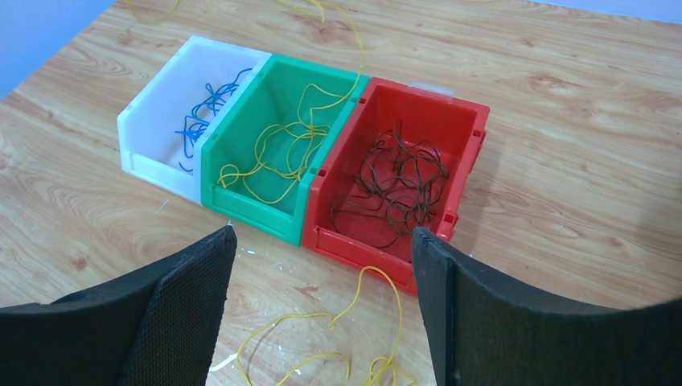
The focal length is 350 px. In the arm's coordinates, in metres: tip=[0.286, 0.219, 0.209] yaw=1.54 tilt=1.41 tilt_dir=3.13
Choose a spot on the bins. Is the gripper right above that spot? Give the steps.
Bins: pixel (249, 211)
Where the gripper would land: (358, 321)
Error right in the picture ≈ -0.102 m
Error up in the picture ≈ 0.098 m
Picture right, in the arm's axes = (cos(yaw), sin(yaw)) = (cos(1.54), sin(1.54)) = (0.031, 1.000)
Picture up, in the arm's axes = (-sin(yaw), cos(yaw)) = (-1.000, 0.031)
Move = error right × picture right + error up × picture up = -0.102 × (0.031, 1.000) + 0.098 × (-1.000, 0.031) = (-0.101, -0.099) m
Goal = tip + move = (0.286, 0.219) + (-0.101, -0.099) = (0.185, 0.120) m
Length of the move = √((-0.101)² + (-0.099)²) = 0.141 m
Lined up (within 0.02 m)? 0.141 ≥ 0.02, so no
